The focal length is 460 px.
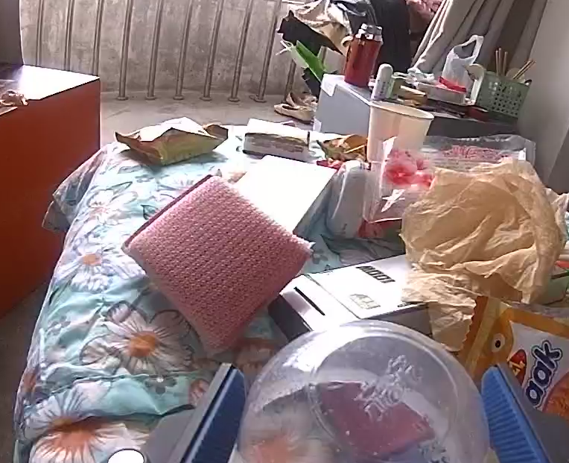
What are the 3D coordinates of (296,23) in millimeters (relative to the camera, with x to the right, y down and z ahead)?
(23, -855, 1752)

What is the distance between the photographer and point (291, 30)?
1.766m

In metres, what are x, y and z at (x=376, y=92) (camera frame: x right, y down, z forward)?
(0.242, -0.383, 1.194)

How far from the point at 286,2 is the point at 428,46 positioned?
1.031 meters

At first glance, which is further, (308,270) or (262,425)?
(308,270)

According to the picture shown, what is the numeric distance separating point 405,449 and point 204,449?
0.043 metres

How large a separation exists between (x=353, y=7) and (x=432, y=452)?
1684 millimetres

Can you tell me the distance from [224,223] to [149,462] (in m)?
0.215

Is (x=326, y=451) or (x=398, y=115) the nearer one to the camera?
(x=326, y=451)

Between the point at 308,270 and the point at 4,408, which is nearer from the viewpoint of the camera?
the point at 308,270

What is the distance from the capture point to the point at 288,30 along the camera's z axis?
178.4cm

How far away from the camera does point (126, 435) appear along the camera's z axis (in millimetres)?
210

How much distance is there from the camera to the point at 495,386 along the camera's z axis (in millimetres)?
100

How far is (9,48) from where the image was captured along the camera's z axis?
3.330ft

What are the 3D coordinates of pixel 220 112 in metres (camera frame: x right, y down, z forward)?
(-0.319, -0.577, 2.168)

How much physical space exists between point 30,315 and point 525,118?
160.9 cm

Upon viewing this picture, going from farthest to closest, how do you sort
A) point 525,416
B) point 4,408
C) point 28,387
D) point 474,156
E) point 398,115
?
point 4,408
point 398,115
point 474,156
point 28,387
point 525,416

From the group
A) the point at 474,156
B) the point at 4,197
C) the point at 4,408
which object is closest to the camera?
the point at 474,156

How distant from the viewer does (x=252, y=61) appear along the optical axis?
7.533ft

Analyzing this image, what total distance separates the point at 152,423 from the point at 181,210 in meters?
0.139

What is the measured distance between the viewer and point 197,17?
207.5 centimetres

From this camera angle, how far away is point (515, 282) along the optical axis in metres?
0.241

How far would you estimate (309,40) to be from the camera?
172.5 cm
